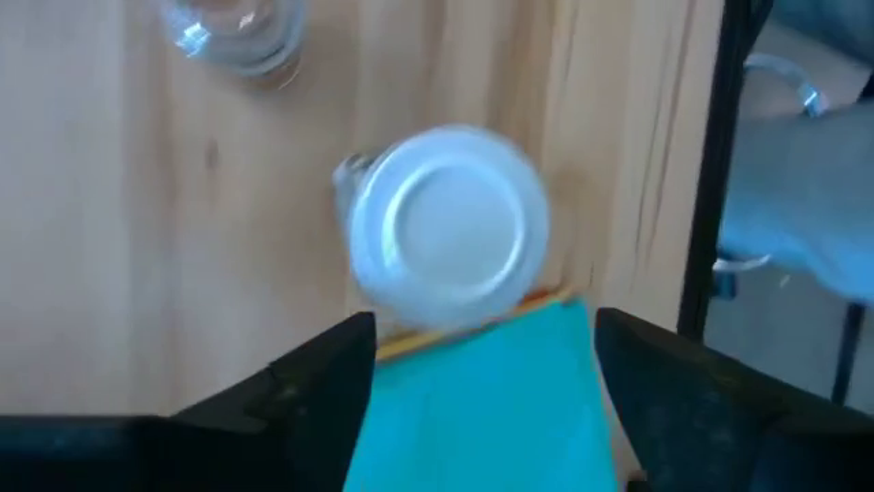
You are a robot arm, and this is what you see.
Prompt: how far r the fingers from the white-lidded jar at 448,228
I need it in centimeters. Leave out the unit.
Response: 2.9

